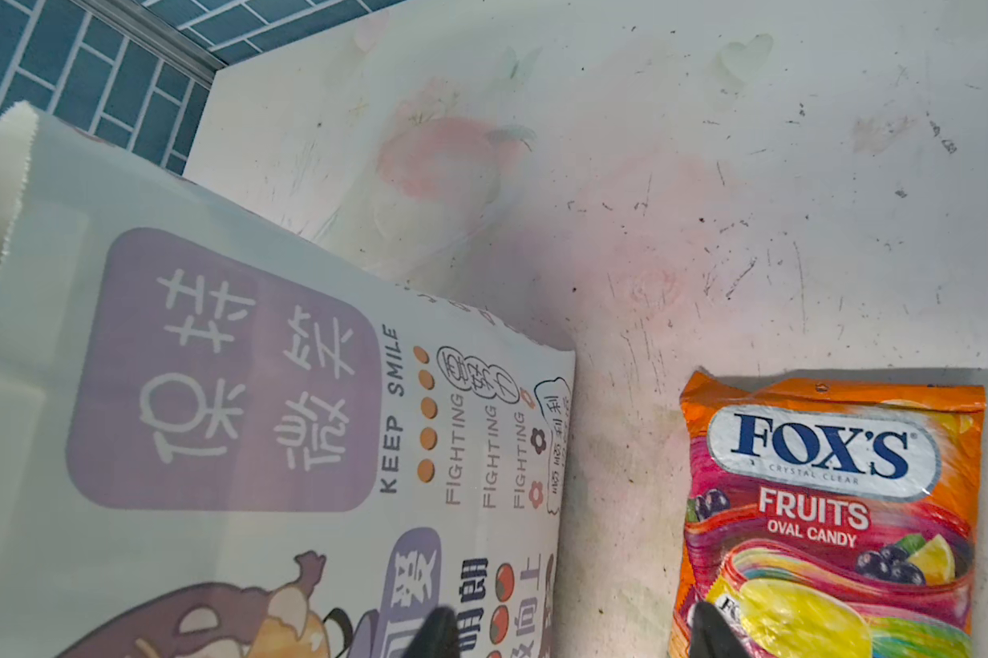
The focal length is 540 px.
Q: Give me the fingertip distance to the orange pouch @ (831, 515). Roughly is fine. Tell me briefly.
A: 19 centimetres in a straight line.
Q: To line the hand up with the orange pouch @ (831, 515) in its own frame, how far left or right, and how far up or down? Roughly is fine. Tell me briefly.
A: You'd move 12 centimetres to the right and 9 centimetres down.
